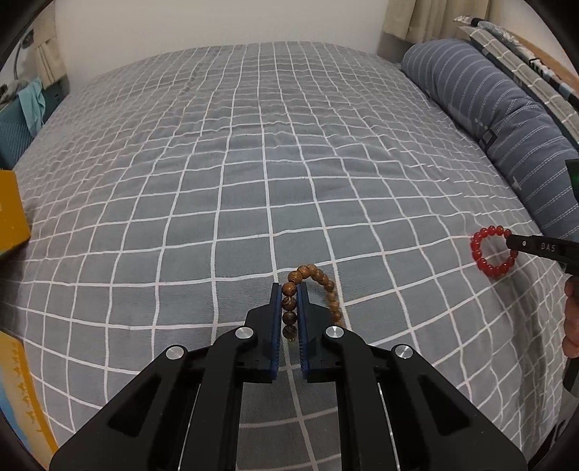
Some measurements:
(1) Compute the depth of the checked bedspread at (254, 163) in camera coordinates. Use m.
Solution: 0.259
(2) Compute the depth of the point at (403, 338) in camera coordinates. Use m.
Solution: 0.143
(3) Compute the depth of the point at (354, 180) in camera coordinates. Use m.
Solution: 0.255
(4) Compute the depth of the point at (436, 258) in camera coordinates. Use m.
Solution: 0.191
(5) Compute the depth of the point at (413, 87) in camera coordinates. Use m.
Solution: 0.565
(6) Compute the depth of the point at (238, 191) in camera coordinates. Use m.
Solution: 0.228
